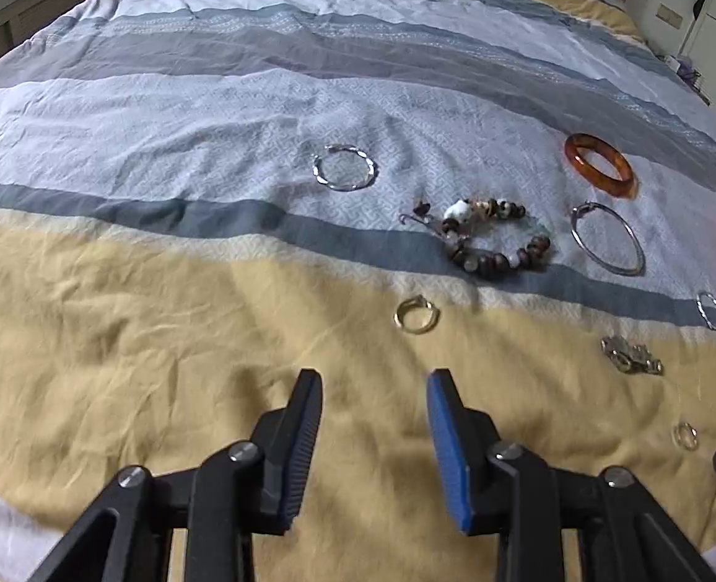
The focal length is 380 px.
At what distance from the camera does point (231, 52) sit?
0.341 m

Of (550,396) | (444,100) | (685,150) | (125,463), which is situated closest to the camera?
(125,463)

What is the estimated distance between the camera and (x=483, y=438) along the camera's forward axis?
0.084 m

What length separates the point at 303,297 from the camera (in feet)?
0.586

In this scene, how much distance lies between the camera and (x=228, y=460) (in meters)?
0.074

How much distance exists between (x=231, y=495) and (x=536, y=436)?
0.445 feet

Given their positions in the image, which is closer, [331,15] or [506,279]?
[506,279]

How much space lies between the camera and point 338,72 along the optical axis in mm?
316

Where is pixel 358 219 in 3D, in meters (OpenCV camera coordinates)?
(0.000, -0.040, 0.212)

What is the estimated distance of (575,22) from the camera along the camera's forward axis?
0.754 m

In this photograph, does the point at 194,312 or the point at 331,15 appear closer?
the point at 194,312

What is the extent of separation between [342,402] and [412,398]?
0.029 m

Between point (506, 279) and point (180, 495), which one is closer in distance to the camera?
point (180, 495)

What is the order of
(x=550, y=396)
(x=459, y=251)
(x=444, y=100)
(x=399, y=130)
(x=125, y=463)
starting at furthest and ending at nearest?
(x=444, y=100)
(x=399, y=130)
(x=459, y=251)
(x=550, y=396)
(x=125, y=463)

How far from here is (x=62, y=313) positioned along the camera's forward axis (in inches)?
6.26

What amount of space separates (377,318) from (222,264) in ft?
0.275

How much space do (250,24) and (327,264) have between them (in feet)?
1.371

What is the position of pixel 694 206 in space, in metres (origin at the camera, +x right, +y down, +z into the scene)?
(0.352, -0.087, 0.275)

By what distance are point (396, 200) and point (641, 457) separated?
0.666 ft

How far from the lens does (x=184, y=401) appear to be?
145 mm

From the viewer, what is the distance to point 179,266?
0.185 meters

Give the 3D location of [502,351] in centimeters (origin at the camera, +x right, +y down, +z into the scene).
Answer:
(6.9, 2.9, 17.2)

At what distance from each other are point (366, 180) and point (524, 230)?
0.104 m
